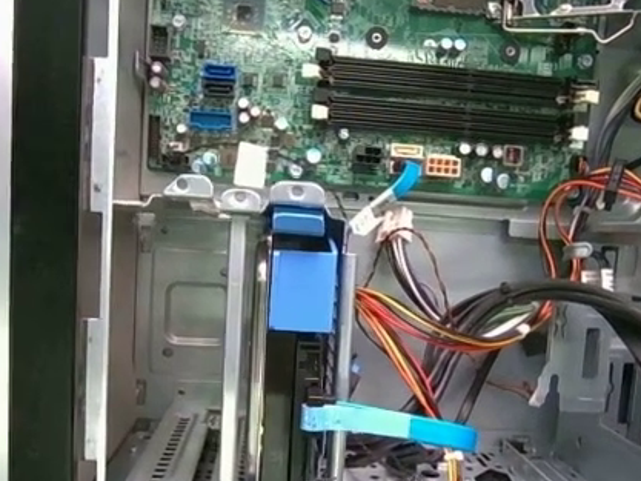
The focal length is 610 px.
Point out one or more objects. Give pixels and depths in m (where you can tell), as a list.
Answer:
- disk [300,294]: 0.198 m
- blue flat cable [385,427]

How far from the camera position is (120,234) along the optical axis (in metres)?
0.300

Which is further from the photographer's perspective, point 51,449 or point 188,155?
point 188,155

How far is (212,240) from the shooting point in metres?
0.349

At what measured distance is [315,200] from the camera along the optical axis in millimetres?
196

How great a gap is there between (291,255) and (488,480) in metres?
0.197

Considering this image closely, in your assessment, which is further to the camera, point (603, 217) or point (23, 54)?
point (603, 217)

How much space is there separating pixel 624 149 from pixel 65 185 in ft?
1.047

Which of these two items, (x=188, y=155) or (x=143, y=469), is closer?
(x=143, y=469)

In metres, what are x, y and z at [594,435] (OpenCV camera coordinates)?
(0.148, 0.105, 0.318)

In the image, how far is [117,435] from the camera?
282mm

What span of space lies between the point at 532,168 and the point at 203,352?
0.217 m

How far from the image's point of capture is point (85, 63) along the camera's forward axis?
0.177 m

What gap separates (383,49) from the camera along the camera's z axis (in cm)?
34.1

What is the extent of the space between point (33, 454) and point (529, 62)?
1.023 feet

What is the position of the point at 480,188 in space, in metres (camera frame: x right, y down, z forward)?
(0.091, -0.029, 0.347)

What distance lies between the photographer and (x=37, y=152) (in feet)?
0.572

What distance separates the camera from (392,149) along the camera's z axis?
33.6cm
